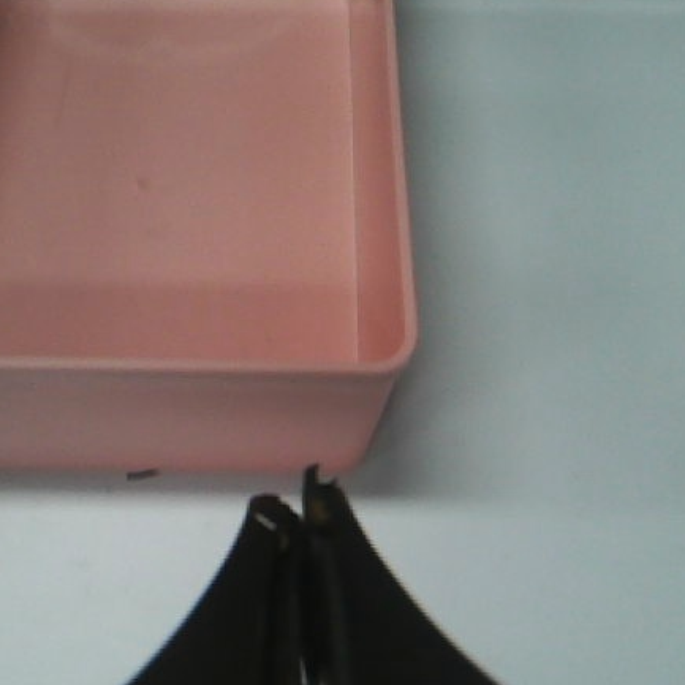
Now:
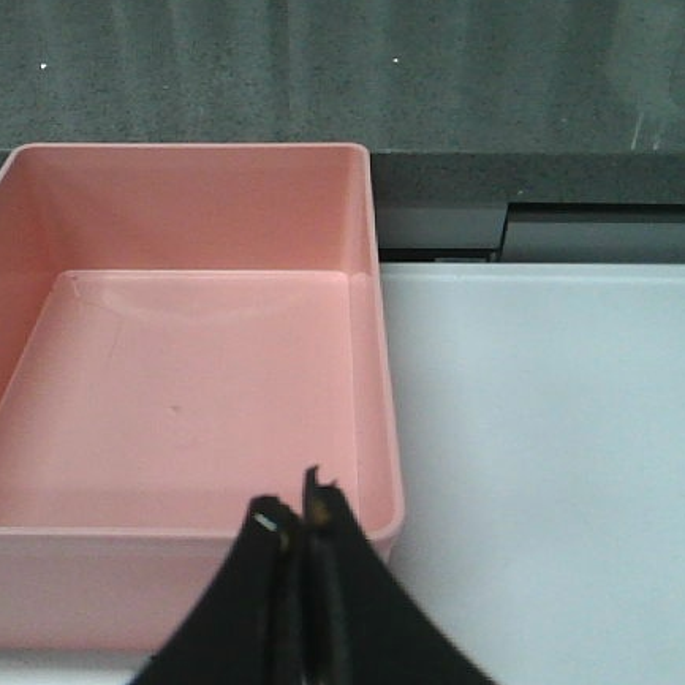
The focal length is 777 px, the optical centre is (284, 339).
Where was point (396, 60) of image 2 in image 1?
out of view
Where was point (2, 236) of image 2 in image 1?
out of view
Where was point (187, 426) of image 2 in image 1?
[157, 205]
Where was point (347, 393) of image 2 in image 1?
[347, 162]
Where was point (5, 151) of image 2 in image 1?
out of view
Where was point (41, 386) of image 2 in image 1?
out of view
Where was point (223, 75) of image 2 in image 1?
out of view
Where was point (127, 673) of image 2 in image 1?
[102, 494]
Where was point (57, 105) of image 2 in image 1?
out of view
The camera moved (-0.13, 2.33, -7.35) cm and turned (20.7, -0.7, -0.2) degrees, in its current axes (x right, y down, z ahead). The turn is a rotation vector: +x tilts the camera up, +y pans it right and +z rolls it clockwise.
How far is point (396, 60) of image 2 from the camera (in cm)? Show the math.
In image 1: out of view, so can't triangulate
Depth ≈ 65.0 cm
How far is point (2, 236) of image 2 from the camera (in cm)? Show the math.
In image 1: out of view, so can't triangulate
Depth ≈ 49.0 cm
